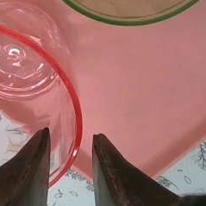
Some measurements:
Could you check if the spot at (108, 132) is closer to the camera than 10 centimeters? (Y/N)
N
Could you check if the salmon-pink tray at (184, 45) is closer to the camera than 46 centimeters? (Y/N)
Y
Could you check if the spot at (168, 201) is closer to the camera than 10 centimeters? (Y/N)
Y
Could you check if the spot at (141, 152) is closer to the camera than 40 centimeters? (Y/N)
Y
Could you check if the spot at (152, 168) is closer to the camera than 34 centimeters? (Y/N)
Y
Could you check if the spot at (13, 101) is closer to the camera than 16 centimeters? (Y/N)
N
